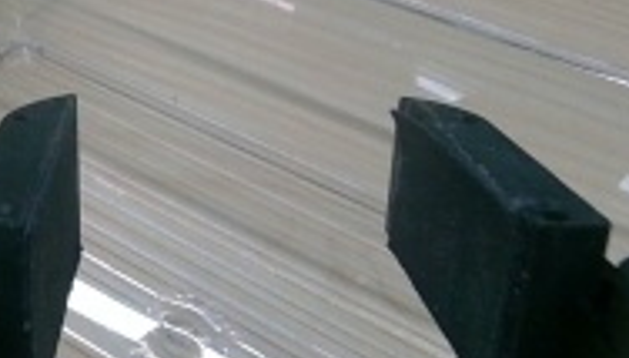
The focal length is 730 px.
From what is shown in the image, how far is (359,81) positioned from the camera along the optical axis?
0.939ft

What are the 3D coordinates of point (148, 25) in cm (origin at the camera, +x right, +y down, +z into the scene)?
(-6.8, -6.4, 29.2)

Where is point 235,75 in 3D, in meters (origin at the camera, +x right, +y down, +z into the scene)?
(-0.031, -0.040, 0.280)

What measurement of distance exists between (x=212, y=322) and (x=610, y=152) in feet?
0.514

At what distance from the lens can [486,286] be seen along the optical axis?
8.5 centimetres

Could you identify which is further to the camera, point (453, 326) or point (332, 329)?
point (332, 329)

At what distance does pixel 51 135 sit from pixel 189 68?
195 mm

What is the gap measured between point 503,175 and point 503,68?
0.744ft

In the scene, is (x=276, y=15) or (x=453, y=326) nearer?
(x=453, y=326)

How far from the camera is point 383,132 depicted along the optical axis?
270 mm

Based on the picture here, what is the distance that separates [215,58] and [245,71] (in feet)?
0.045

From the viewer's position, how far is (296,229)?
23.7 cm

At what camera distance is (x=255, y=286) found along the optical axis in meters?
0.221

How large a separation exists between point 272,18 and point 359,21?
37 millimetres

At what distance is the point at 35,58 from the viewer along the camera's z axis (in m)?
0.270

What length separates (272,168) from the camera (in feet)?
0.825

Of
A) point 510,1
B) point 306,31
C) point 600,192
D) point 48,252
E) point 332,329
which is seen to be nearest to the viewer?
point 48,252

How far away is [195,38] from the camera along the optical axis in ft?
0.953

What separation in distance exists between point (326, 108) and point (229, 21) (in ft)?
0.202

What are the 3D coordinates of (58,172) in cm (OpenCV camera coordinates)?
(-3.1, -0.1, 8.4)

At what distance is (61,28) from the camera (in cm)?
28.4

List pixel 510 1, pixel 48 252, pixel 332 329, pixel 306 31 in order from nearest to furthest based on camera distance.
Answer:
pixel 48 252 < pixel 332 329 < pixel 306 31 < pixel 510 1
